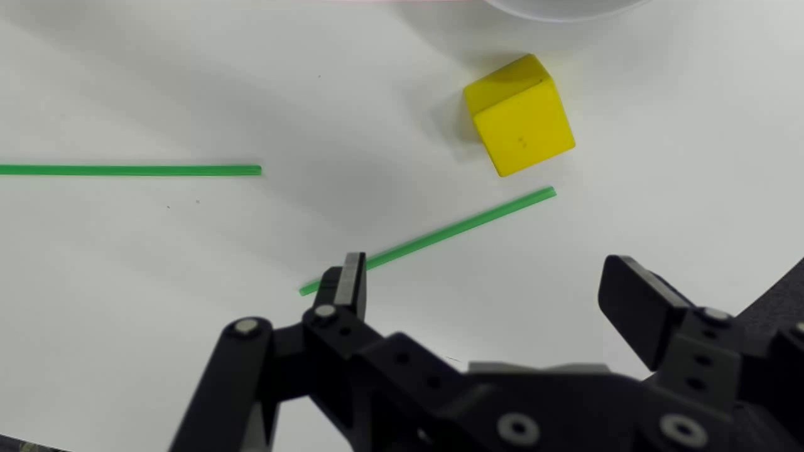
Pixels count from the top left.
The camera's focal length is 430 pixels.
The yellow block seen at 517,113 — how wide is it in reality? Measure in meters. Around 0.050 m
